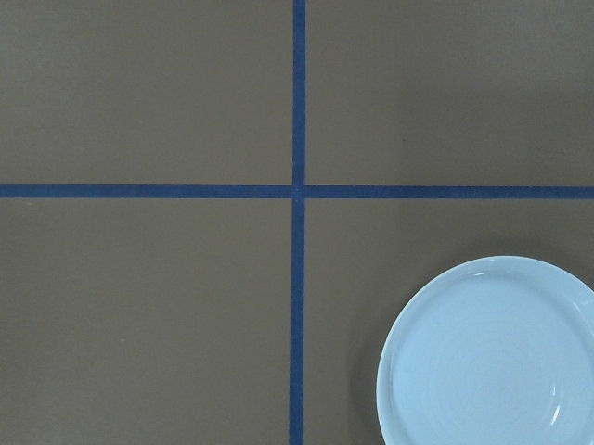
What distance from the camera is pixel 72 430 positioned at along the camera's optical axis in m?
0.308

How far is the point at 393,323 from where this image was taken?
323 mm

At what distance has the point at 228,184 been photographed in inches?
12.95

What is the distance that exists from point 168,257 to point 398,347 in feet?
0.594

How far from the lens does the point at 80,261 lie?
320 mm

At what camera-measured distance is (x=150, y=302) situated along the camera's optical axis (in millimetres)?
319

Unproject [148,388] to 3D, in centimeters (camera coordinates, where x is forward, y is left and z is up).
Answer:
(31.3, 10.7, -11.3)

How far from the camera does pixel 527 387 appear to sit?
32.0 cm

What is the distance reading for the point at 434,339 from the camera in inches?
12.62

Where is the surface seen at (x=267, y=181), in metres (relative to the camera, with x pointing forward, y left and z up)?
(0.330, 0.022, 0.038)

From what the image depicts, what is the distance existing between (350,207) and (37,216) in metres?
0.232

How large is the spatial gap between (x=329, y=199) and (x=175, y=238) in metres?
0.118

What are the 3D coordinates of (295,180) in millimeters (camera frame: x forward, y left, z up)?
(331, 1, 38)

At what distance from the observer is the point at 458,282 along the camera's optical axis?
32.3 cm

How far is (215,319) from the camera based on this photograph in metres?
0.319

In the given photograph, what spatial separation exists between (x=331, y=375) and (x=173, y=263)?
142 mm

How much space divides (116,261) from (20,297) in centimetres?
7.2

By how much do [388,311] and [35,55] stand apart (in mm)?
331
